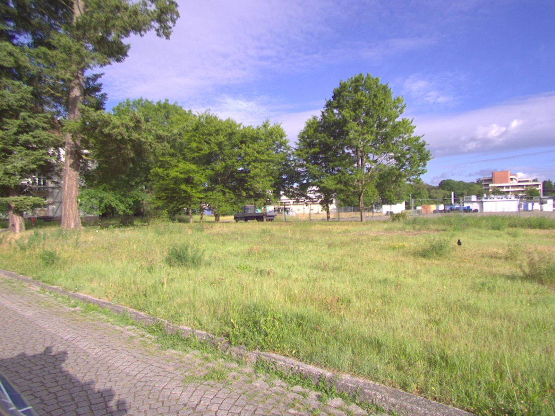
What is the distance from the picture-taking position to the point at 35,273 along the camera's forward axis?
8.15m

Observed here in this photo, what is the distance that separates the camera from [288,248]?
483 inches

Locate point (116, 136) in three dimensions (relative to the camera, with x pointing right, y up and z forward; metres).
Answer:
(-8.71, 3.73, 18.51)

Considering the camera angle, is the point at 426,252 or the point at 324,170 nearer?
the point at 426,252

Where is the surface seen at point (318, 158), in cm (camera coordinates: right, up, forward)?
(363, 421, 3033)

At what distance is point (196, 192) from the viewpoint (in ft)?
110

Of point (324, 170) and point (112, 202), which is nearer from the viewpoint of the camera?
point (112, 202)

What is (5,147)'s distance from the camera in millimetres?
17906

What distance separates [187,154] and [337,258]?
1066 inches

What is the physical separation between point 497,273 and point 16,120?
2356 cm

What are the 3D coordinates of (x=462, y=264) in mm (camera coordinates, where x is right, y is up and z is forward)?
(4667, -1377, 8809)

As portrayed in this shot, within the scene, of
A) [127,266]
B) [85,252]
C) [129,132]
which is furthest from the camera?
[129,132]

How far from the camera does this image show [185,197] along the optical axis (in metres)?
33.6

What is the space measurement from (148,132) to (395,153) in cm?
1914

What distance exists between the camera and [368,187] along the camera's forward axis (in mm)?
24706

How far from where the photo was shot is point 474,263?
884 cm

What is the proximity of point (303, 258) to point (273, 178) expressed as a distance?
23427 millimetres

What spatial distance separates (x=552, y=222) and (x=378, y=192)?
11893 millimetres

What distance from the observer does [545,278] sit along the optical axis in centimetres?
653

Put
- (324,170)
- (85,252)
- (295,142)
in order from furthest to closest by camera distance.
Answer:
(295,142) → (324,170) → (85,252)

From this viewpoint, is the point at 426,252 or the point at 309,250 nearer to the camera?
the point at 426,252

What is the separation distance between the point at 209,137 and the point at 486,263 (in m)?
28.9

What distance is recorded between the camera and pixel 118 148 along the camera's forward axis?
20225 mm
